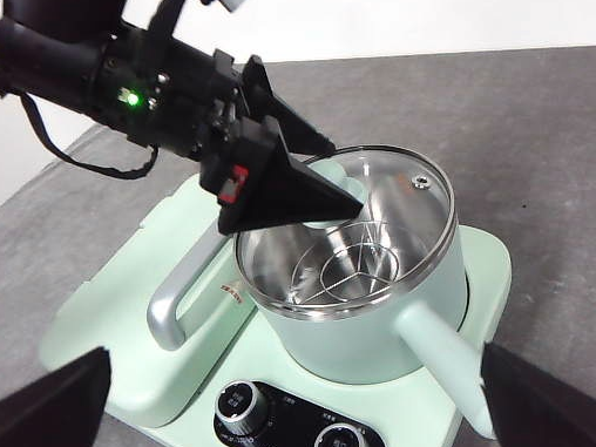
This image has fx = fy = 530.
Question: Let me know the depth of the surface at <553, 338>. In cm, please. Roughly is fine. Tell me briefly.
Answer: Looks like 41 centimeters.

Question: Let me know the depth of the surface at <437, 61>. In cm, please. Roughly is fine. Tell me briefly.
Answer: Looks like 75 centimeters.

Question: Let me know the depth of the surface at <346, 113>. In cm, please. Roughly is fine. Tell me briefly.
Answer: Looks like 74 centimeters.

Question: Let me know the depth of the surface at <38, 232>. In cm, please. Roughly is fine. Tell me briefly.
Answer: Looks like 78 centimeters.

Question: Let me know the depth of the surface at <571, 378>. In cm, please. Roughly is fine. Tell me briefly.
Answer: Looks like 38 centimeters.

